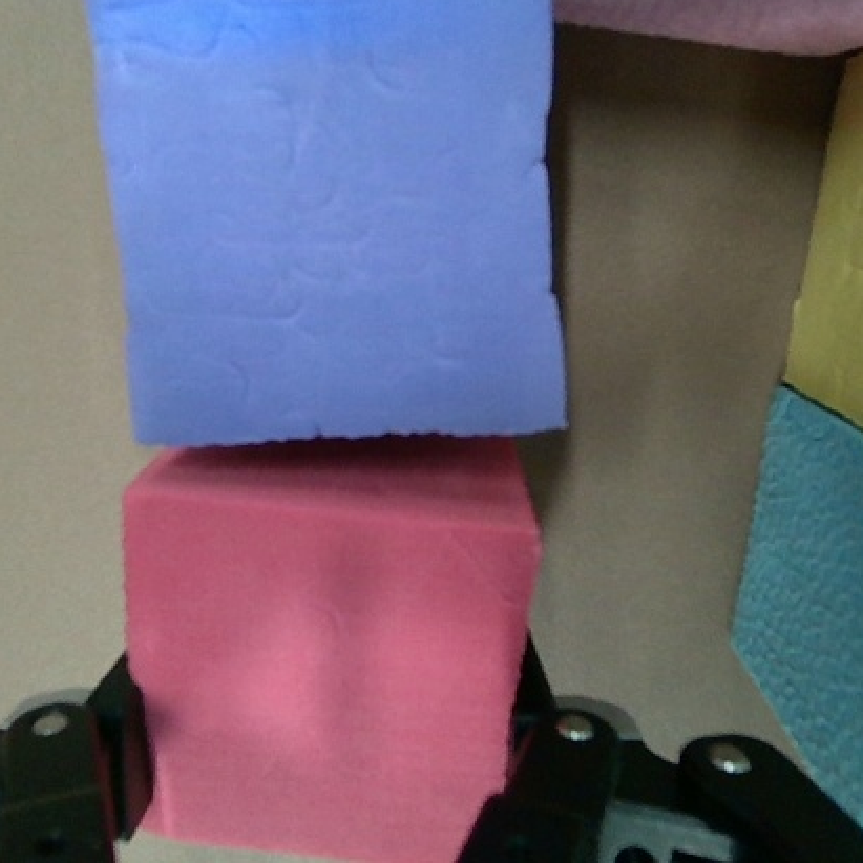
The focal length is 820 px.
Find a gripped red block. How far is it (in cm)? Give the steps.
Location: (320, 643)
Endpoints: (127, 650), (523, 650)
Span in the image = 523 − 127 = 396 px
True span ≈ 5.9 cm
Distance = focal length × true span / span in the image = 820 × 5.9 / 396 = 12.2 cm
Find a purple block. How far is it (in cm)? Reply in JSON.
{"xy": [330, 202], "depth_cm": 10.4}
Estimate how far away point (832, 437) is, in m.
0.14
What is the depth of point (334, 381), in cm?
10.9
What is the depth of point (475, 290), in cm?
10.6
